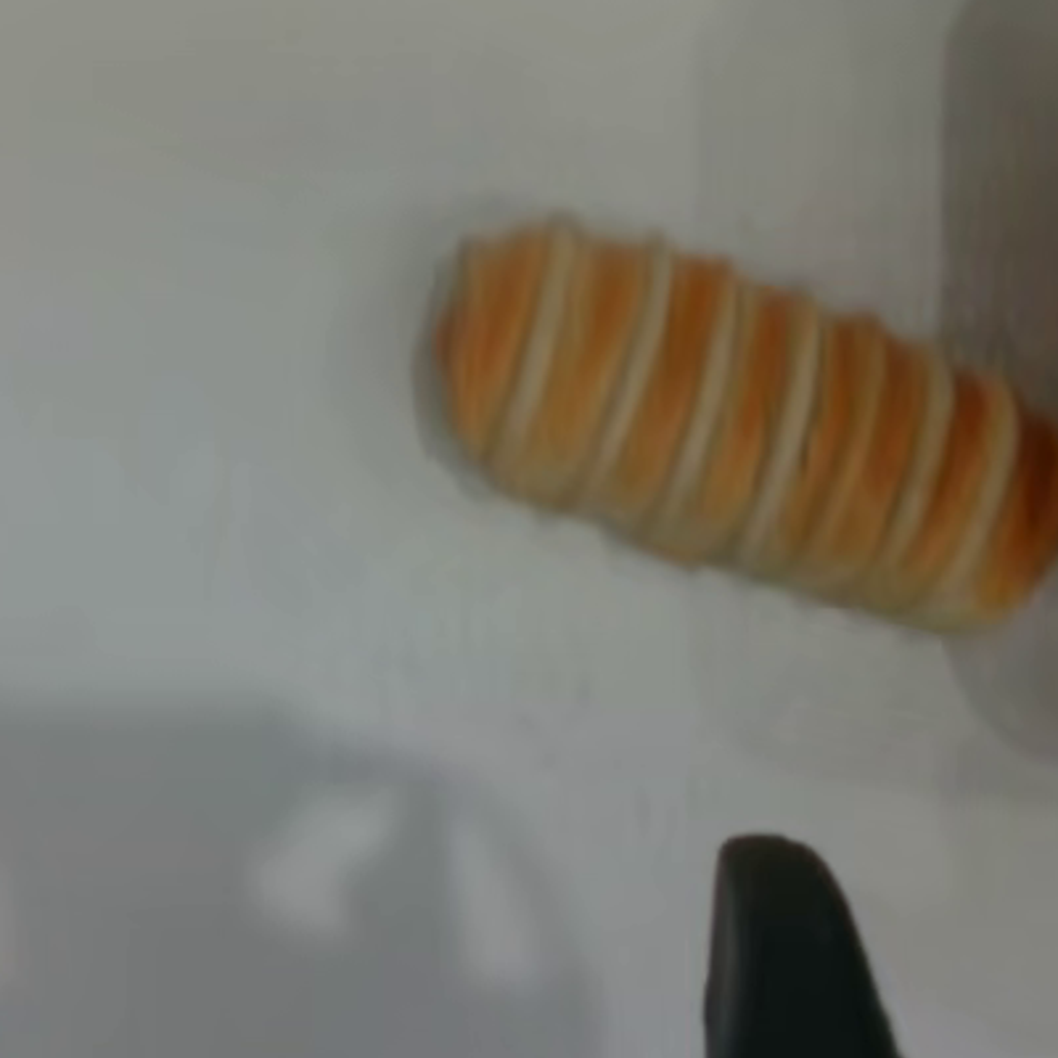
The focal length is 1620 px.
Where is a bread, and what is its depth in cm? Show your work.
Pixel: (675, 400)
Edges: (702, 561), (801, 296)
Size in the image = sqrt((801 - 702)^2 + (561 - 296)^2) = 283 px
True size: about 5.6 cm
Distance = focal length * true size / size in the image = 1620 * 5.6 / 283 = 32.1 cm
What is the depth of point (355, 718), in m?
0.324
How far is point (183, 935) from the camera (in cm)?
31.0
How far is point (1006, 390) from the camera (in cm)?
32.8
